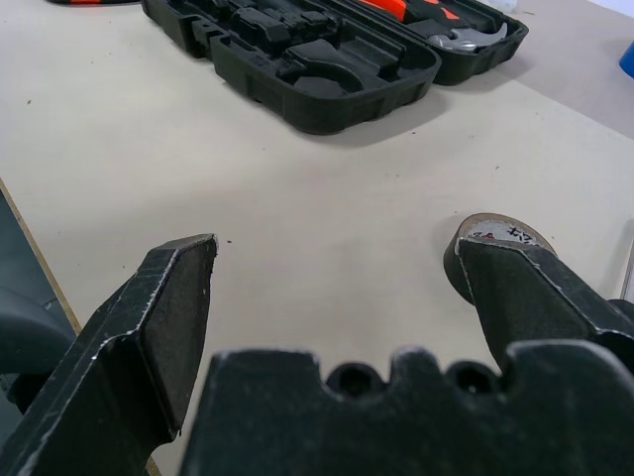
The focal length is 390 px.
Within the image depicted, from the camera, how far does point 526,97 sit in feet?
1.130

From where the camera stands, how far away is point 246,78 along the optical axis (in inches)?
10.02

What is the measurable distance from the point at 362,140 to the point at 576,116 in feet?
0.699

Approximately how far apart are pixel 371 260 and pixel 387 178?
2.63 inches

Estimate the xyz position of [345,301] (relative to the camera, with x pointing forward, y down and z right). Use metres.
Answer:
(0.164, 0.028, 0.014)

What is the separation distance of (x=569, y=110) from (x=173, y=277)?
385 millimetres

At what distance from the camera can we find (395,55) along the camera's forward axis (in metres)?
0.306

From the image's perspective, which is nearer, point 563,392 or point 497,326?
point 563,392

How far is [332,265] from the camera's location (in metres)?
0.178

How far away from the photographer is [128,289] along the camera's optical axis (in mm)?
66

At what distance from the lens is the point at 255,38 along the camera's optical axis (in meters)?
0.298

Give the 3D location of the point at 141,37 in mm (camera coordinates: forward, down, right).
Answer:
(309, -157, -136)

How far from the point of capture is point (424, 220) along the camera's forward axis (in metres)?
0.212

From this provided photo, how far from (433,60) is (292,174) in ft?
0.512

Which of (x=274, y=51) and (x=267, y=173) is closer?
(x=267, y=173)

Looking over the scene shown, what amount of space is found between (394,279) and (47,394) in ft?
0.486

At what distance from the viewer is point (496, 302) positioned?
83 mm

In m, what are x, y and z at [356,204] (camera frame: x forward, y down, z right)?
(0.211, -0.016, 0.024)

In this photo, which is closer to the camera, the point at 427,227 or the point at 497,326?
the point at 497,326

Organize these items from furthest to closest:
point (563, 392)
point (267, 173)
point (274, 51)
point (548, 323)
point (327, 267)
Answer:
point (274, 51)
point (267, 173)
point (327, 267)
point (548, 323)
point (563, 392)

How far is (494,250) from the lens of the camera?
84 mm

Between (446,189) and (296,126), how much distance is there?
0.100 metres

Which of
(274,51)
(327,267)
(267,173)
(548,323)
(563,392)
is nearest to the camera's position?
(563,392)
